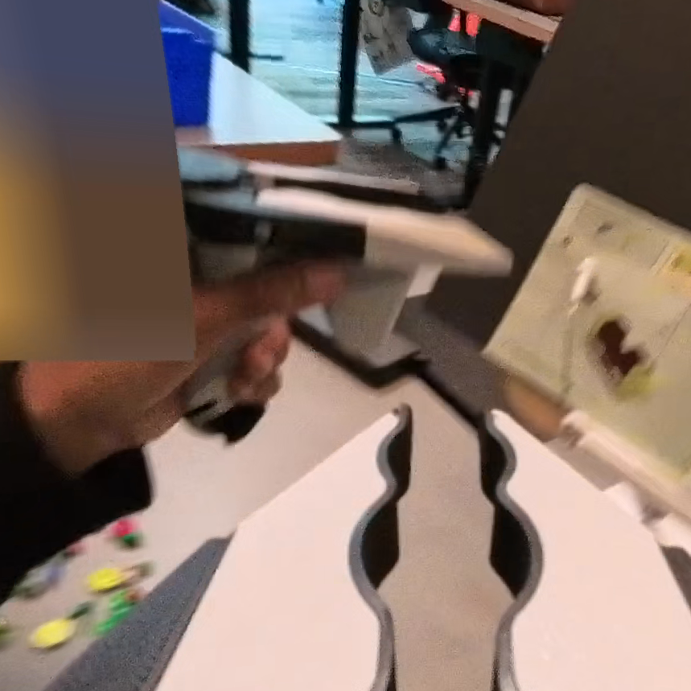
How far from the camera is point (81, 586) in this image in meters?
0.40

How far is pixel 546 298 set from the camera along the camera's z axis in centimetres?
36.5

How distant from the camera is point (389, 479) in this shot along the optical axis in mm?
105

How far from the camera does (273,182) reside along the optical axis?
0.31 meters

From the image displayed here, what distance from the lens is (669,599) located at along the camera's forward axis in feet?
0.24

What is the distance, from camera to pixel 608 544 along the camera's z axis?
0.277 ft

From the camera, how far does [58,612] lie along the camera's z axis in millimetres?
381

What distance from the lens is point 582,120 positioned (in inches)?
14.37
